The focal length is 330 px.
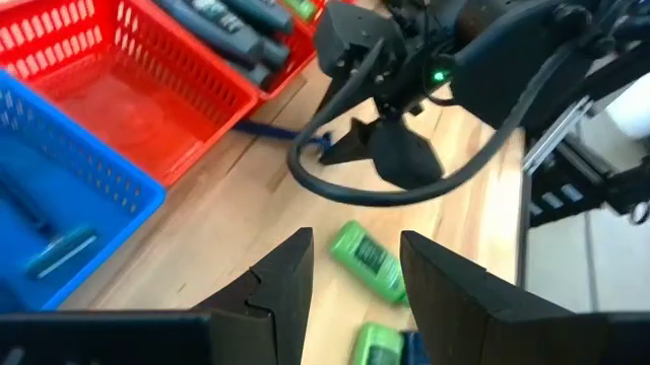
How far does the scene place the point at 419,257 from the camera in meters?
0.087

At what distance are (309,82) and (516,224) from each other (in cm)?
34.9

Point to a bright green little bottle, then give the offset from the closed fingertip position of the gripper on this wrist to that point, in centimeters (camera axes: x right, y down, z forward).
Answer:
[368,261], offset (2.7, 5.0, 19.1)

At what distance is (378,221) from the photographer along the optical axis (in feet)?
1.241

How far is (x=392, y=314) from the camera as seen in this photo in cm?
34.9

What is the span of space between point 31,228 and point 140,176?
8.8 centimetres

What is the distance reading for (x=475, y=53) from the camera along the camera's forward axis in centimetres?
16.5

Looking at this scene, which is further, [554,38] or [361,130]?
[361,130]

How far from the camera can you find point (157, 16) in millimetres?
266

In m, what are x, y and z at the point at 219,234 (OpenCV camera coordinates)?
(-0.097, 0.044, 0.294)

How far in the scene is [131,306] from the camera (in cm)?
24.1

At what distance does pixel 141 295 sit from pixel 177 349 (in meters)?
0.253

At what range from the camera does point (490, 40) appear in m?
0.161

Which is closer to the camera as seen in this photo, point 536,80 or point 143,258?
point 536,80

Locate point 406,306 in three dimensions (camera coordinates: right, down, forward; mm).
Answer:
(86, 132, 359)

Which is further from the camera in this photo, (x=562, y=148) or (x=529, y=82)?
(x=562, y=148)

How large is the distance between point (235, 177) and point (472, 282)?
28.2 centimetres

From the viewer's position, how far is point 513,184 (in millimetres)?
506
